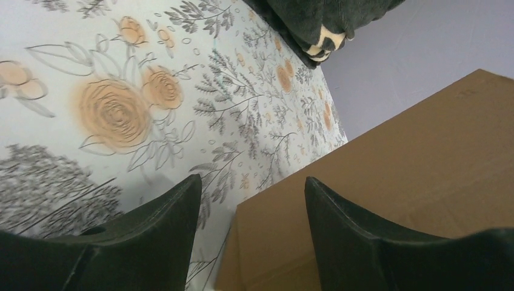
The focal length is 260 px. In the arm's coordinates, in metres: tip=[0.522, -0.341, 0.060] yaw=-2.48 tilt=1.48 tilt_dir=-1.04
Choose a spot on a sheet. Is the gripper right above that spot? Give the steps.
Sheet: pixel (159, 91)
Where the gripper would land: (194, 197)
Offset right in the image: about -0.045 m
Offset up in the image: about 0.056 m
Image right, in the arm's axes = (cos(yaw), sin(yaw)) = (cos(-2.48), sin(-2.48)) = (-0.789, -0.614)
Image up, in the arm's axes = (-sin(yaw), cos(yaw)) = (0.614, -0.789)
Move = offset right * image right + offset up * image up = -0.045 * (-0.789, -0.614) + 0.056 * (0.614, -0.789) = (0.070, -0.017) m
Goal = tip + move = (0.522, -0.341) + (0.070, -0.017) = (0.592, -0.358) m
Length of the move = sqrt(0.070^2 + (-0.017)^2) = 0.072 m
Lined up (within 0.02 m)? 0.072 >= 0.02, so no
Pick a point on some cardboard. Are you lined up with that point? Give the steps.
Cardboard: pixel (423, 170)
Where the gripper would land: (194, 197)
Offset right in the image: about 0.031 m
Offset up in the image: about -0.003 m
Image right, in the arm's axes = (cos(yaw), sin(yaw)) = (cos(-2.48), sin(-2.48)) = (-0.789, -0.614)
Image up, in the arm's axes = (-sin(yaw), cos(yaw)) = (0.614, -0.789)
Move = offset right * image right + offset up * image up = 0.031 * (-0.789, -0.614) + (-0.003) * (0.614, -0.789) = (-0.026, -0.017) m
Goal = tip + move = (0.522, -0.341) + (-0.026, -0.017) = (0.496, -0.358) m
Length of the move = sqrt((-0.026)^2 + (-0.017)^2) = 0.031 m
Lined up (within 0.02 m)? 0.031 >= 0.02, so no
